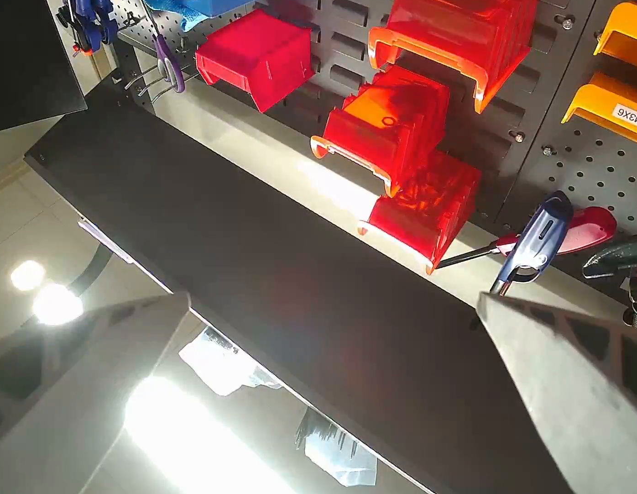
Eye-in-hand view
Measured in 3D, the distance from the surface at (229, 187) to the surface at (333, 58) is 42.2 centimetres.
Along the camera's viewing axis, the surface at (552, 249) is 42.1 centimetres out.
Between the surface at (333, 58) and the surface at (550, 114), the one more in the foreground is the surface at (550, 114).
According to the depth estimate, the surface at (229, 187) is 93.4 centimetres from the camera.
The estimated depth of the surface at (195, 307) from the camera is 77.5 centimetres.
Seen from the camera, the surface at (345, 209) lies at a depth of 102.7 centimetres.
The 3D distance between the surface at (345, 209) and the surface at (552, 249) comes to 63.4 centimetres.
